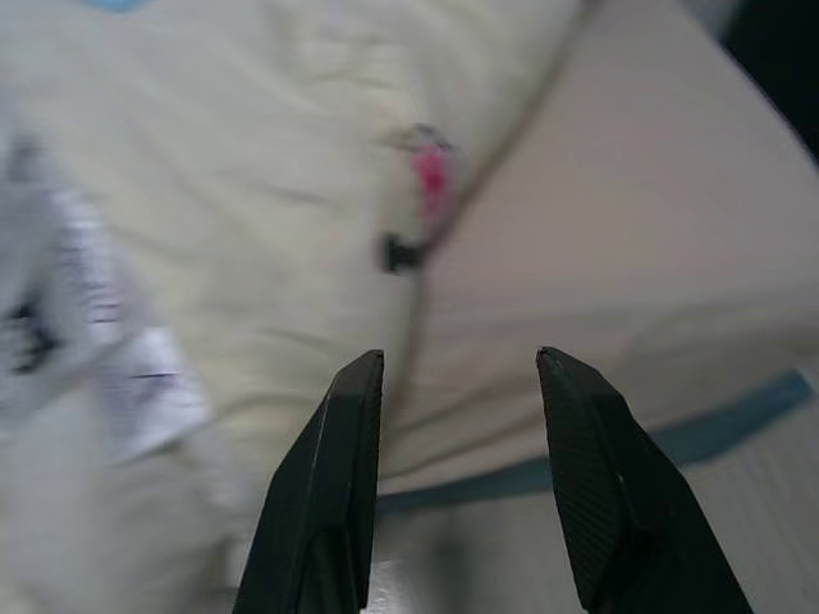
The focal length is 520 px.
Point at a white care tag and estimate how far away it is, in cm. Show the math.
Position in the image: (151, 399)
Endpoints: (120, 348), (168, 443)
Apparent size = √((168 - 120)² + (443 - 348)²) = 106 px
True size ≈ 3.7 cm
Distance from the camera = focal length · true size / apparent size = 520 · 3.7 / 106 = 18.2 cm
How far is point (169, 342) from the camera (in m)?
0.181
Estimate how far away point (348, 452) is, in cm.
7.8
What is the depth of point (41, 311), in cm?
19.0
